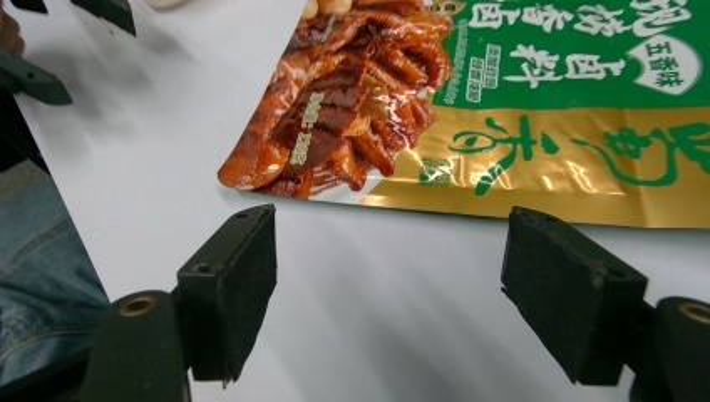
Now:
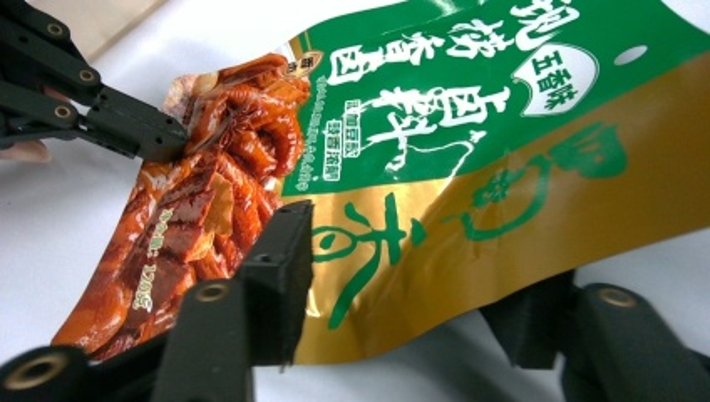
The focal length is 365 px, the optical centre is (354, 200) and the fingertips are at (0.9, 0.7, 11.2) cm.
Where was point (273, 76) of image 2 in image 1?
[416, 10]
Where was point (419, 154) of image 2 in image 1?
[547, 94]
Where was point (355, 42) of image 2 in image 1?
[496, 2]
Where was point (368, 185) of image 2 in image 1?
[505, 107]
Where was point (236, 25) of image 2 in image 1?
out of view
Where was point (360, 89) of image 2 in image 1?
[499, 36]
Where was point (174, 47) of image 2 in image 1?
out of view
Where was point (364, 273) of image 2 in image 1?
[503, 164]
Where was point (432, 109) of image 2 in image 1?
[559, 65]
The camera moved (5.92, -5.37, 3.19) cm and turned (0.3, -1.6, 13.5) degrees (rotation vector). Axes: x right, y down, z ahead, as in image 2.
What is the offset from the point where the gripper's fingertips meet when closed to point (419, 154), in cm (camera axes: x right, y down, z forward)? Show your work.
Match in image 1: (547, 94)
Lens distortion: small
Corrected for the turn = (547, 94) rotated by (-0.3, 1.6, -13.5) degrees = (529, 51)
Parallax in x = 529 − 419 = 110 px
Pixels from centre = 529 − 354 = 175 px
Depth = (focal length × move right − pixels from centre × move ahead) / parallax = (365 × 5.92 − 175 × 3.19) / 110 = (2160.8 − 558.25) / 110 = 1602.55 / 110 = 14.6 cm
Right of the camera = (x − centre x) × depth / focal length = (419 − 354) × 14.6 / 365 = 2.6 cm
Down from the camera = (y − centre y) × depth / focal length = (154 − 200) × 14.6 / 365 = -1.8 cm
From the fingertips = (right, down, depth) − fingertips = (2.6, -1.8, 14.6) − (0.9, 0.7, 11.2) = (1.7, -2.5, 3.4) cm
Between the fingers? no
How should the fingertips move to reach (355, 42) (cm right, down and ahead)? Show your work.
Match in image 1: (496, 2)
Lens distortion: small
Corrected for the turn = (496, 2) rotated by (-0.3, 1.6, -13.5) degrees = (457, -26)
Parallax in x = 457 − 355 = 102 px
Pixels from centre = 457 − 354 = 103 px
Depth = (focal length × move right − pixels from centre × move ahead) / parallax = (365 × 5.92 − 103 × 3.19) / 102 = (2160.8 − 328.57) / 102 = 1832.23 / 102 = 18.0 cm
Right of the camera = (x − centre x) × depth / focal length = (355 − 354) × 18.0 / 365 = 0.0 cm
Down from the camera = (y − centre y) × depth / focal length = (42 − 200) × 18.0 / 365 = -7.8 cm
From the fingertips = (right, down, depth) − fingertips = (0.0, -7.8, 18.0) − (0.9, 0.7, 11.2) = (-0.9, -8.5, 6.8) cm
Between the fingers? no
